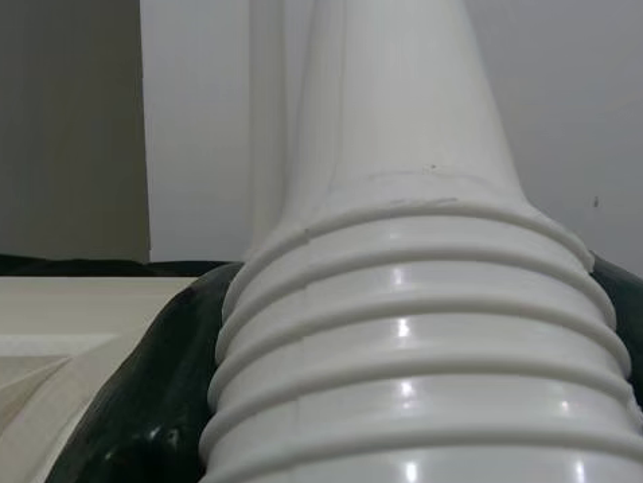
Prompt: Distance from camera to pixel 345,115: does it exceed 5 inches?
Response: no

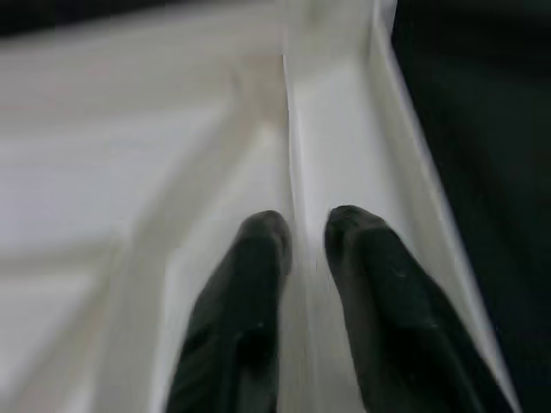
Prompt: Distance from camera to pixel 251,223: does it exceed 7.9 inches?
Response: no

